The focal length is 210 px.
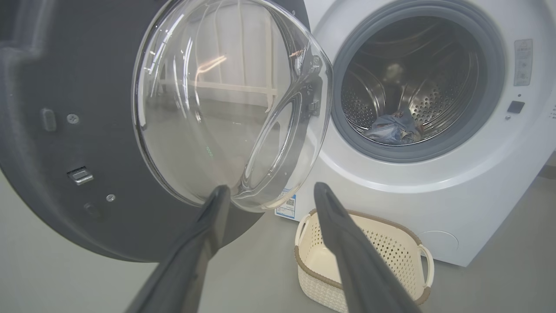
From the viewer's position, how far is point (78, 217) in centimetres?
17.8

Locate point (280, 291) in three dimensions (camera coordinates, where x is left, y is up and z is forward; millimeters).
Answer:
(-7, -340, 511)

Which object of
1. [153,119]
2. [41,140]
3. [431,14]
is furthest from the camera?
[431,14]

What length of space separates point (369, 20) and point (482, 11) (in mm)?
178

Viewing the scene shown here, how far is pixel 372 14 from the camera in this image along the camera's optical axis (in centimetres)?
38.9

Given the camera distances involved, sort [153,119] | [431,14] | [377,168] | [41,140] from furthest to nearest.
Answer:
1. [377,168]
2. [431,14]
3. [153,119]
4. [41,140]

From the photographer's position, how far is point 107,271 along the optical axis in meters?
0.55

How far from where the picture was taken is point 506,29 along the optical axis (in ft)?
1.07

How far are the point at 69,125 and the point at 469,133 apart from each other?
60.6 centimetres

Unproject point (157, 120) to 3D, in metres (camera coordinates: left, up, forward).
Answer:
(0.118, 0.031, 0.206)

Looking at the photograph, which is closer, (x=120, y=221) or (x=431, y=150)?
(x=120, y=221)

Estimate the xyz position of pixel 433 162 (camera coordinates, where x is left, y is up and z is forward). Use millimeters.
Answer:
(-351, -25, 475)

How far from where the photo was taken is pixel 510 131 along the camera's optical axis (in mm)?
388

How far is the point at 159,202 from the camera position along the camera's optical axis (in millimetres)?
237

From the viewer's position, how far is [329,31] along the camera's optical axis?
0.43 m

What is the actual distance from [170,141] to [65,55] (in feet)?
0.35

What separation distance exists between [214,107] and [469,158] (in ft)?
1.71

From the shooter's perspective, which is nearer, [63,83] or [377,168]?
[63,83]

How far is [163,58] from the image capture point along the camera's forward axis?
18.8cm

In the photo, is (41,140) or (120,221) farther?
(120,221)

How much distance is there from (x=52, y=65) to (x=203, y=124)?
12.4 cm

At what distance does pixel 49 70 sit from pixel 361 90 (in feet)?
2.41

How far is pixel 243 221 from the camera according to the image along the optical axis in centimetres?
38.3
